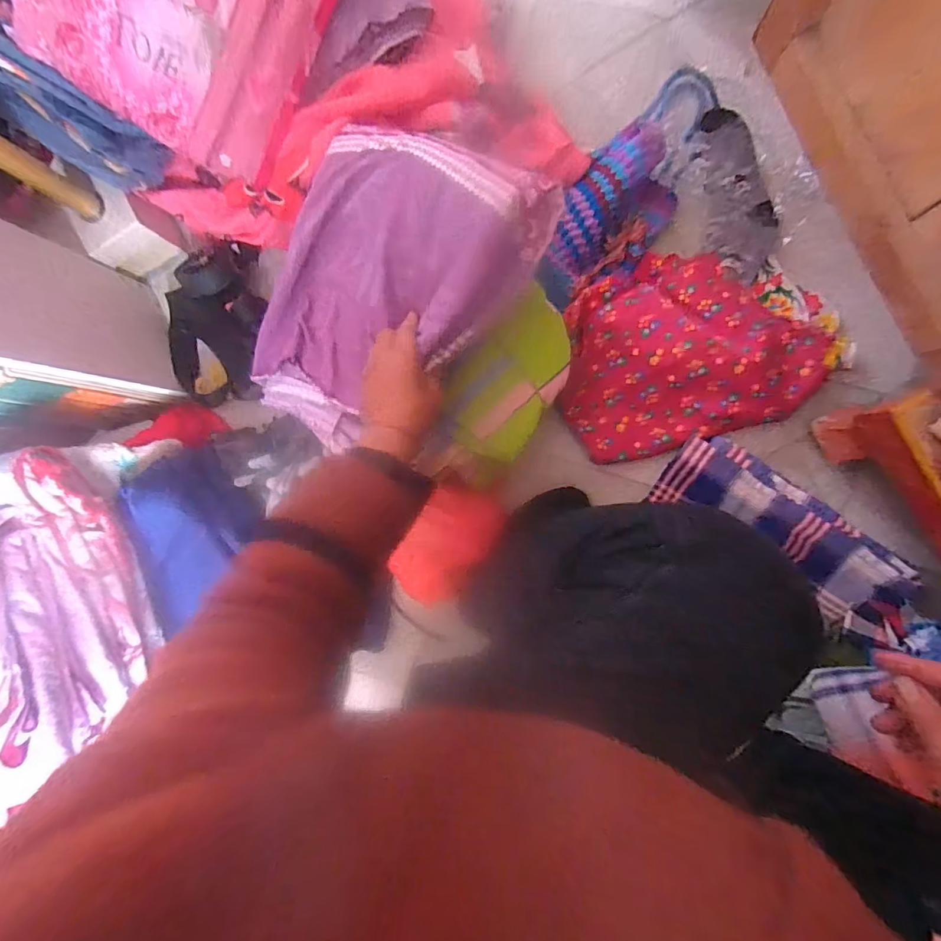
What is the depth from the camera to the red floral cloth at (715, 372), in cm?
60.5
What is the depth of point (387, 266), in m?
0.448
